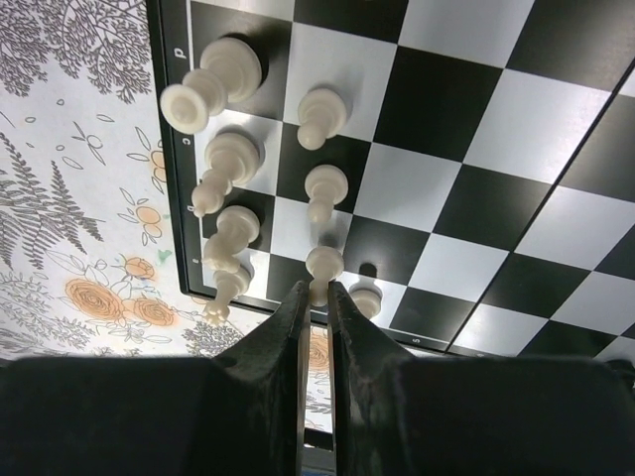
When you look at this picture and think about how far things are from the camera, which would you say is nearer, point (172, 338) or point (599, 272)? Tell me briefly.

Point (599, 272).

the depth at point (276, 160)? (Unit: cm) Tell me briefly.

14.4 cm.

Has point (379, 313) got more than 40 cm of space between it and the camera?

no

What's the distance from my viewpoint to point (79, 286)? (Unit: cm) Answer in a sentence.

Its depth is about 24.7 cm.

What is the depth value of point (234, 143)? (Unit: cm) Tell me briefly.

Somewhere near 13.7 cm.

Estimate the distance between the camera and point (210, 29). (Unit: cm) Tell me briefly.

Around 11.9 cm.

